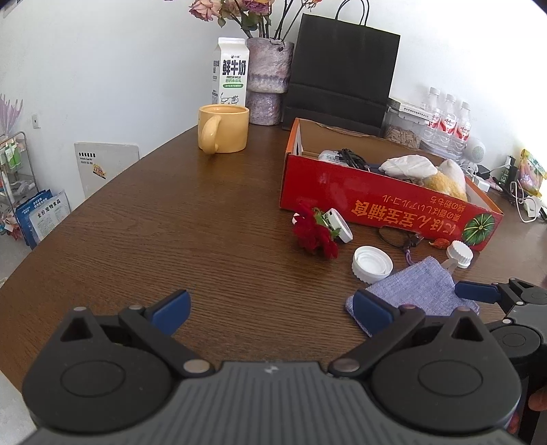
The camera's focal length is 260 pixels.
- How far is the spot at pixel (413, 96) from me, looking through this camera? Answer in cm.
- Looks like 60.2 cm.
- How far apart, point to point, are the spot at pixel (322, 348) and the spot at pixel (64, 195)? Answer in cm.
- Straight line: 156.5 cm.
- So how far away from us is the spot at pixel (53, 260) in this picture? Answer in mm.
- I'd estimate 193 mm.
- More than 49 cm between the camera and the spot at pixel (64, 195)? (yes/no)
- yes
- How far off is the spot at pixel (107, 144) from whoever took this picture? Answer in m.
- It's roughly 0.870 m from the lens.
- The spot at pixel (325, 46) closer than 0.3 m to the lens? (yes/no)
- no
